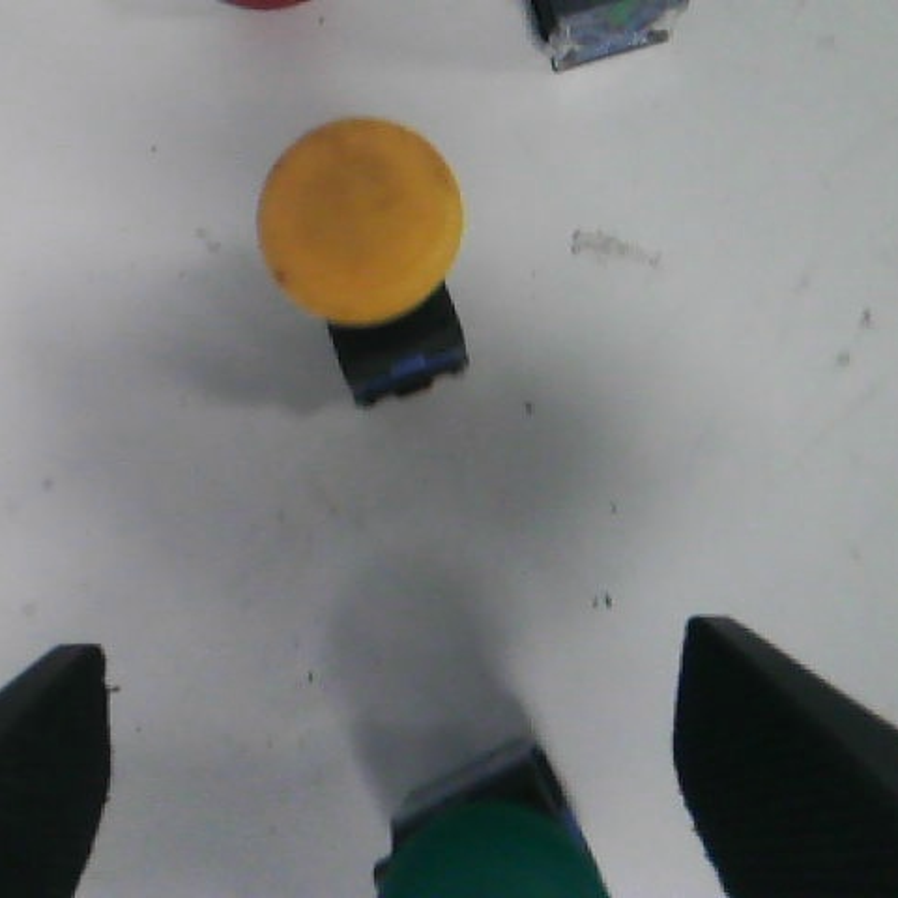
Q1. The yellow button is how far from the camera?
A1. 158 millimetres

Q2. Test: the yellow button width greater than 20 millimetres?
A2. yes

